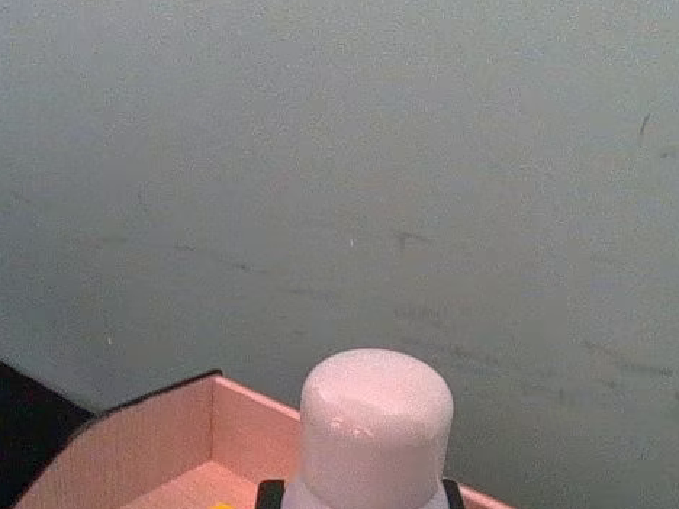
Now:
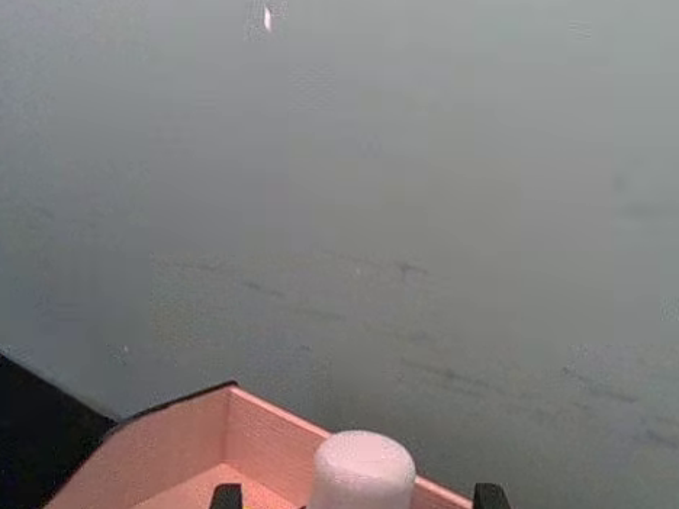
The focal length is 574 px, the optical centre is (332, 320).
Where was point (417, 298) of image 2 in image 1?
[418, 269]
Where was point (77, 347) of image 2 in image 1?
[60, 340]
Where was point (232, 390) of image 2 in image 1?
[217, 380]
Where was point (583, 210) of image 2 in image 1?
[607, 159]
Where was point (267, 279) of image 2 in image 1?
[254, 257]
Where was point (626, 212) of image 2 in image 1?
[656, 158]
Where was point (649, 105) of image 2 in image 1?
out of view
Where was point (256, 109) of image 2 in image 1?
[233, 68]
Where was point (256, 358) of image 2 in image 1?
[246, 345]
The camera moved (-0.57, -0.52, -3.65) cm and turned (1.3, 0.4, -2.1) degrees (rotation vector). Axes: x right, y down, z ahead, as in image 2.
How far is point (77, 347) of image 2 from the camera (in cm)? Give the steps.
Same point in image 1: (60, 340)
Lens distortion: small
With the camera's turn undone = (60, 340) rotated by (-1.3, -0.4, 2.1) degrees = (54, 343)
Disparity in x = 54 − 77 = -23 px
Pixels from centre = 54 − 332 = -278 px
Depth = (focal length × move right − pixels from centre × move ahead) ÷ disparity = (574 × (-0.57) − (-278) × (-3.65)) ÷ (-23) = (-327.18 − 1014.7) ÷ (-23) = -1341.88 ÷ (-23) = 58.3 cm
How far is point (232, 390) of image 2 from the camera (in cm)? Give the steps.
Same point in image 1: (217, 380)
Lens distortion: small
With the camera's turn undone = (217, 380) rotated by (-1.3, -0.4, 2.1) degrees = (210, 389)
Disparity in x = 210 − 232 = -22 px
Pixels from centre = 210 − 332 = -122 px
Depth = (focal length × move right − pixels from centre × move ahead) ÷ disparity = (574 × (-0.57) − (-122) × (-3.65)) ÷ (-22) = (-327.18 − 445.3) ÷ (-22) = -772.48 ÷ (-22) = 35.1 cm
